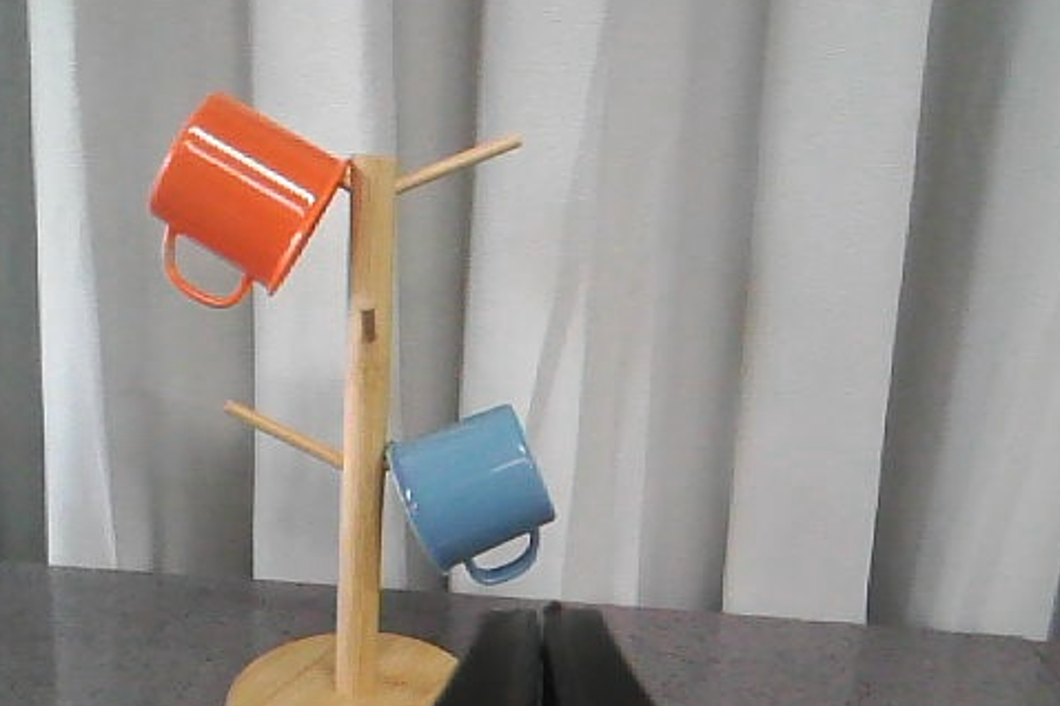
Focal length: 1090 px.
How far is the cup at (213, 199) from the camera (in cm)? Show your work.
Actual span ~ 6.9 cm
Endpoints: (160, 170), (302, 247)
Apparent span = sqrt((302 - 160)**2 + (247 - 170)**2) = 162 px
Distance = focal length * actual span / apparent span = 1090 * 6.9 / 162 = 46.4 cm
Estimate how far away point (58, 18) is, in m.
0.624
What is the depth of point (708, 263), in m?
0.685
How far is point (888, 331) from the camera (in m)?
0.665
